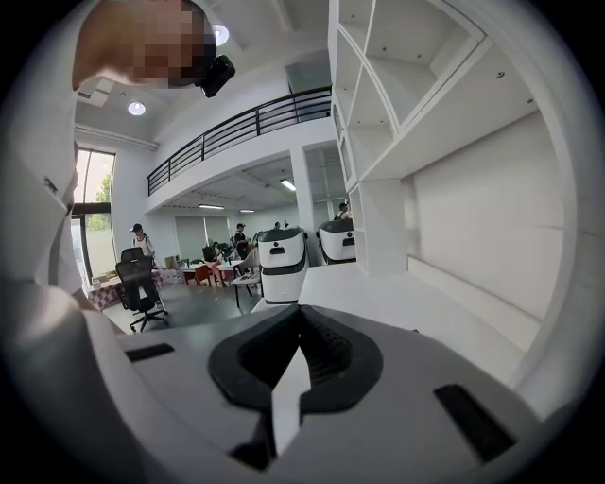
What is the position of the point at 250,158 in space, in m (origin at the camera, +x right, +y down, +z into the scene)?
(-0.892, -1.312, 2.169)

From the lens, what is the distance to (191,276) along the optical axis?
125.63 inches

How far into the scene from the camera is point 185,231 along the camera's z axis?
4.30 m

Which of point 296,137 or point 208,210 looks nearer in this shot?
point 296,137

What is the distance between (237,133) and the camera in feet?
7.65

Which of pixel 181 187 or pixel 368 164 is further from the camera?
pixel 181 187

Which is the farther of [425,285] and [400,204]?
[400,204]

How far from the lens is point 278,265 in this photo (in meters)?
1.50

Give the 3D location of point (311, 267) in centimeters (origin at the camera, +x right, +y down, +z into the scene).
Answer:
(6.5, 23.8, 103.1)

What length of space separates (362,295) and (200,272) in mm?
3751

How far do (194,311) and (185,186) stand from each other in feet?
8.52

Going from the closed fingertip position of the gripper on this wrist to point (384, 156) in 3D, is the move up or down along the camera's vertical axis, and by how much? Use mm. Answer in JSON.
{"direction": "up", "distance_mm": 295}

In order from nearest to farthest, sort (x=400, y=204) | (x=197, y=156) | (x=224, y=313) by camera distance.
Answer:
(x=400, y=204) < (x=224, y=313) < (x=197, y=156)

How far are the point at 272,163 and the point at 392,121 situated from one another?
9.761 feet

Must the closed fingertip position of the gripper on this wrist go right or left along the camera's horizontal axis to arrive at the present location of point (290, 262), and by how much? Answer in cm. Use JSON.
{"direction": "left", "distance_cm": 12.0}

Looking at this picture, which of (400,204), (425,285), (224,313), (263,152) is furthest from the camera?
(263,152)

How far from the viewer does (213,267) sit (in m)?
2.93

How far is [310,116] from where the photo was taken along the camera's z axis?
207.1cm

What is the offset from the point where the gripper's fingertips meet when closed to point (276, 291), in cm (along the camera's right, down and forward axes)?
(-28.7, 57.7, 142.0)

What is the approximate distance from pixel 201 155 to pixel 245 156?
4.442 feet

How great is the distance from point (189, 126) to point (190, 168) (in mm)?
1437

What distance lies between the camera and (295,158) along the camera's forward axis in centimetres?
202.9

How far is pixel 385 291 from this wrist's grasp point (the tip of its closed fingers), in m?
0.58

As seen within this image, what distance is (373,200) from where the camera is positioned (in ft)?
2.13

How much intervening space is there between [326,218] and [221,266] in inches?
142.96

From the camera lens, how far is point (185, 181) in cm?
255.9

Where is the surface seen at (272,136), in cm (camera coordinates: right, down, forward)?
(-49.0, -162.2, 203.7)
